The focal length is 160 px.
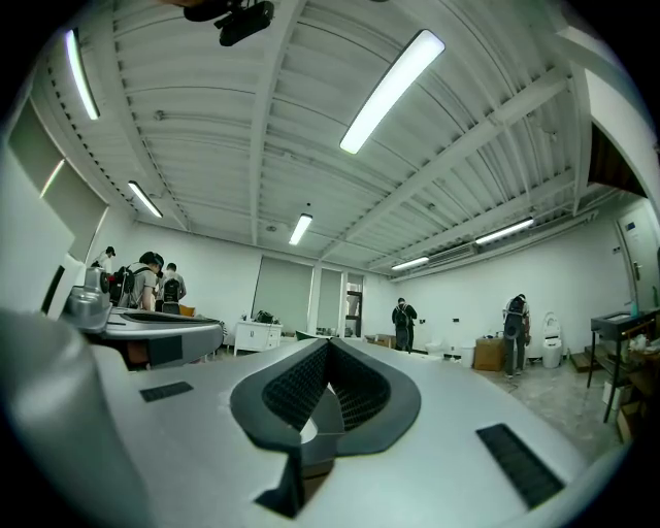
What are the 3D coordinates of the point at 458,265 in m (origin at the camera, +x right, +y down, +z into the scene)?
(3.459, 0.077, 3.453)

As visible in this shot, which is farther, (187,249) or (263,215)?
(187,249)

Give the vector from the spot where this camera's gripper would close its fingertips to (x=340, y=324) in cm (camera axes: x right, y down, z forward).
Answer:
(38.2, 189.8, 460.3)

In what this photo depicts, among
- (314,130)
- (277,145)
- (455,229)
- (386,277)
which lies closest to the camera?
(314,130)

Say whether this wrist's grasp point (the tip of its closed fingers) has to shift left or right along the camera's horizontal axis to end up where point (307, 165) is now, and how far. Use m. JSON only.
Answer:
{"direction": "left", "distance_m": 0.263}

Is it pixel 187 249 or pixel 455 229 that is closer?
pixel 455 229

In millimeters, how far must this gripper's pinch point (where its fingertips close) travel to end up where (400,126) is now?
1941

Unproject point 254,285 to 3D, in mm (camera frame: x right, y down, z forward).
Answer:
(-2013, 606, 3931)

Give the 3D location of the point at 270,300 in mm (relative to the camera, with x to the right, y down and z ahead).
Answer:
(-1595, 1041, 4049)

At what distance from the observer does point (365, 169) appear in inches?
71.13

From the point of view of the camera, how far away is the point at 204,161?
162.1 cm

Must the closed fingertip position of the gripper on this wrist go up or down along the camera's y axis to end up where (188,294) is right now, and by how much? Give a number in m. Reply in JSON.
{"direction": "down", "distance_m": 0.758}

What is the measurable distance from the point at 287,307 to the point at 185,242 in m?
3.42

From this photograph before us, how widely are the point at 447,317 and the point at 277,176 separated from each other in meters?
5.28

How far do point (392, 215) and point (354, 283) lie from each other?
3149 mm

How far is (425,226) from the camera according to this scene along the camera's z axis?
2.83 metres

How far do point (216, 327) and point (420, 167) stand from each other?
7.666 ft

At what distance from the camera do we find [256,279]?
3991mm

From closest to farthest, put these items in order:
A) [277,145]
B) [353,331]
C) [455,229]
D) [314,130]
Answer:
1. [314,130]
2. [277,145]
3. [455,229]
4. [353,331]

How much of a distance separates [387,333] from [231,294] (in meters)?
5.18

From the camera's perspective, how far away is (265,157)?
1671mm

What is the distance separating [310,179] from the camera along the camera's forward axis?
204.8 centimetres

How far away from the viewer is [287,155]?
1.62 m

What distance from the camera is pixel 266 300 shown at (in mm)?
4002

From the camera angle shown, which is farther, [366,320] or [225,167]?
[366,320]

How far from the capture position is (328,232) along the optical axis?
3.48 meters

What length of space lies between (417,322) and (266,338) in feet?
15.04
